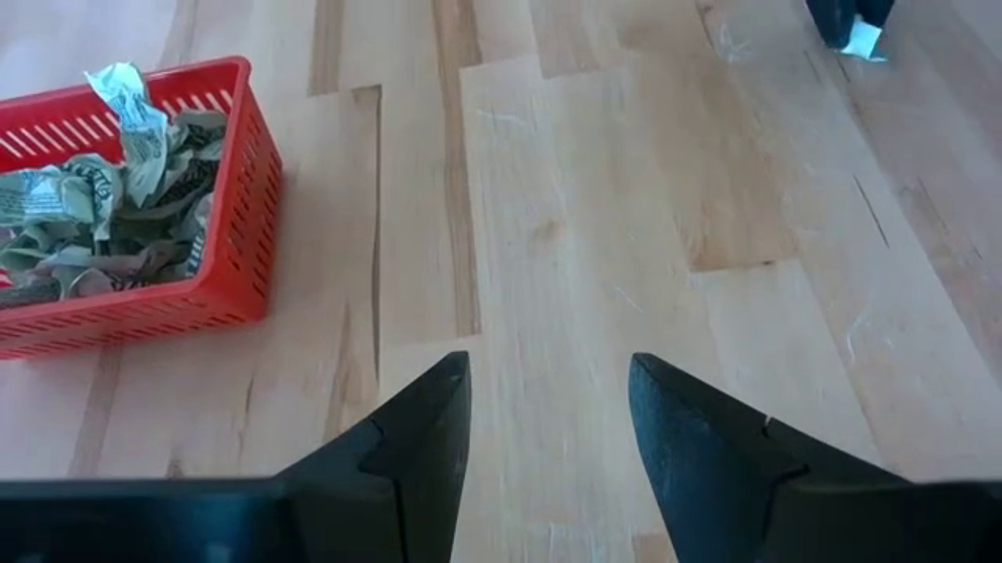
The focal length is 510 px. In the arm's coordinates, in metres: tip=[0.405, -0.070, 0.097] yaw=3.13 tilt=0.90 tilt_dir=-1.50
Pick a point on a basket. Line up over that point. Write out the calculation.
Basket: at (235, 188)
Going straight down, the gripper lands at: (561, 460)
Error right in the picture ≈ -0.119 m
Error up in the picture ≈ 0.095 m
Picture right, in the arm's axes = (cos(yaw), sin(yaw)) = (cos(3.13), sin(3.13)) = (-1.000, 0.012)
Picture up, in the arm's axes = (-sin(yaw), cos(yaw)) = (-0.012, -1.000)
Move = error right · picture right + error up · picture up = -0.119 · (-1.000, 0.012) + 0.095 · (-0.012, -1.000) = (0.118, -0.096) m
Target = tip + move = (0.405, -0.070) + (0.118, -0.096) = (0.523, -0.166) m
Distance to move = √(0.118² + (-0.096)²) = 0.152 m
Already lined up (within 0.02 m)? 0.152 ≥ 0.02, so no
